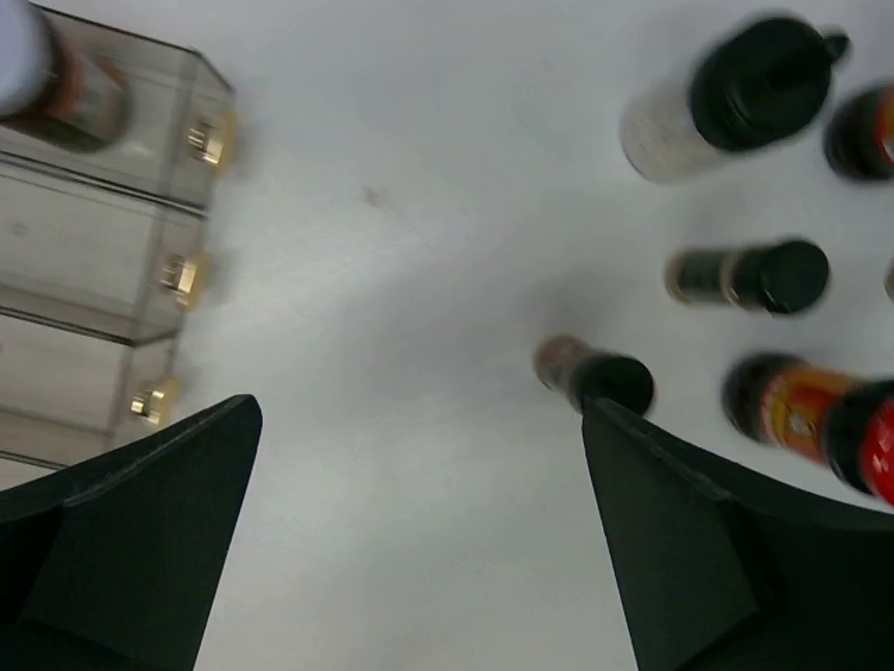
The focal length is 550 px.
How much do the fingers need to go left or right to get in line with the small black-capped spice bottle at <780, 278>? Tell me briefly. Maybe 0.176 m to the right.
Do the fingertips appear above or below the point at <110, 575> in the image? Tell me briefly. In the image, the fingertips are above the point at <110, 575>.
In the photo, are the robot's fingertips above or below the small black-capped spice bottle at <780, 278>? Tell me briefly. The robot's fingertips appear below the small black-capped spice bottle at <780, 278> in the photo.
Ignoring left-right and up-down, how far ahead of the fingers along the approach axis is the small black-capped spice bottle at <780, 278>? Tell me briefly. Approx. 0.119 m.
